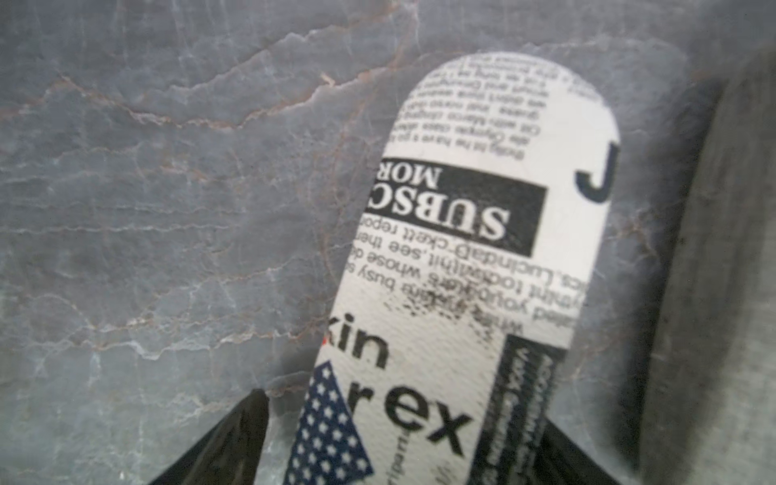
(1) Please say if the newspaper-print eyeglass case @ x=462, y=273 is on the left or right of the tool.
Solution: right
